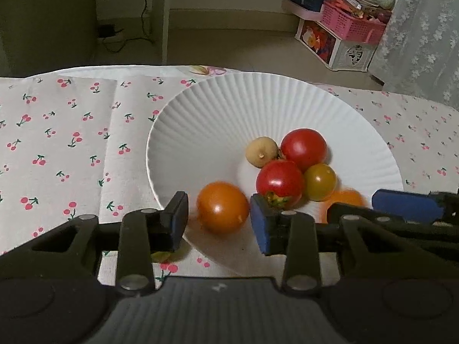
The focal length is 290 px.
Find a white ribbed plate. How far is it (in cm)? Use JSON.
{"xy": [200, 135], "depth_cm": 23.7}
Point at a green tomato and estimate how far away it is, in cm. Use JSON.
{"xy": [321, 180], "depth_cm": 20.7}
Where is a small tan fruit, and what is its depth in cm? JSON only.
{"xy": [262, 151], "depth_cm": 23.1}
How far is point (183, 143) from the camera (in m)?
0.221
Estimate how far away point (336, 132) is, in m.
0.260
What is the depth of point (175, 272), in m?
0.177
